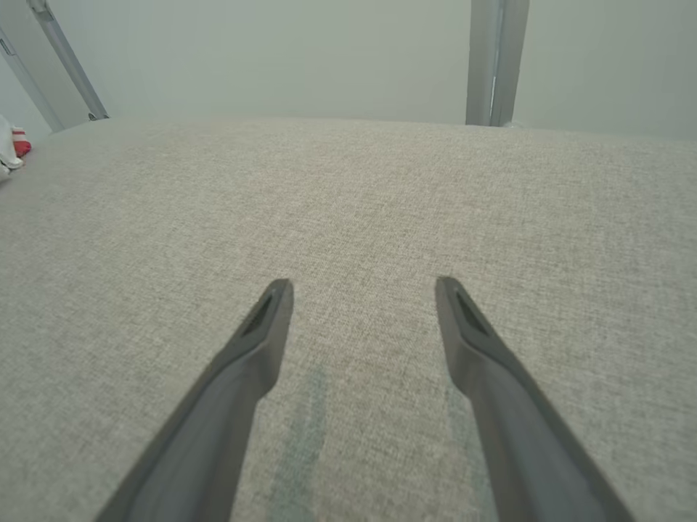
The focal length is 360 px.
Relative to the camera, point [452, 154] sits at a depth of 9.5in.
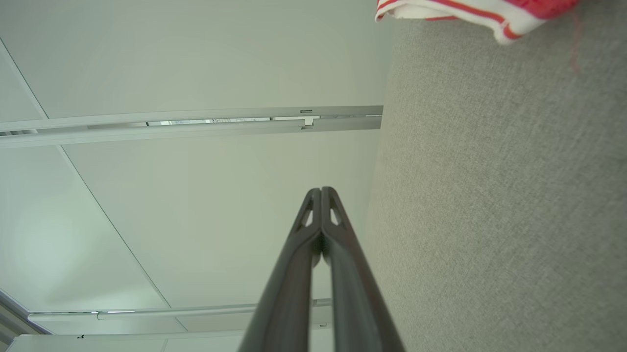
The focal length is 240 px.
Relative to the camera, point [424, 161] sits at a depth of 9.7in.
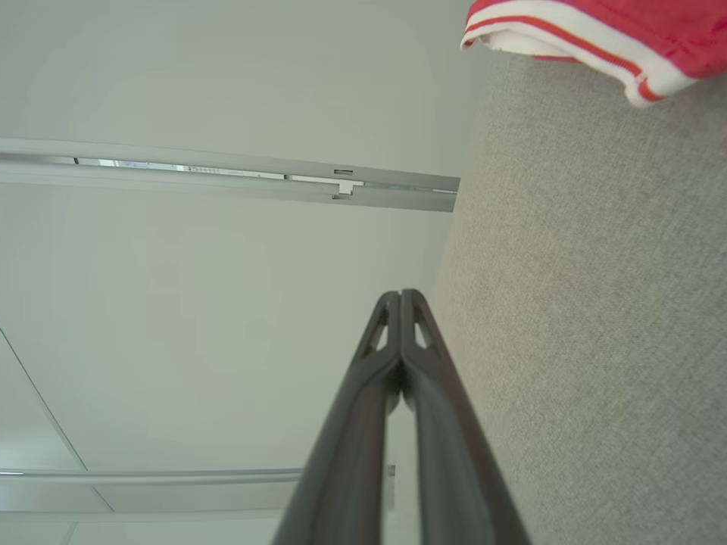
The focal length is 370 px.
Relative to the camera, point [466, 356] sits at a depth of 12.8in.
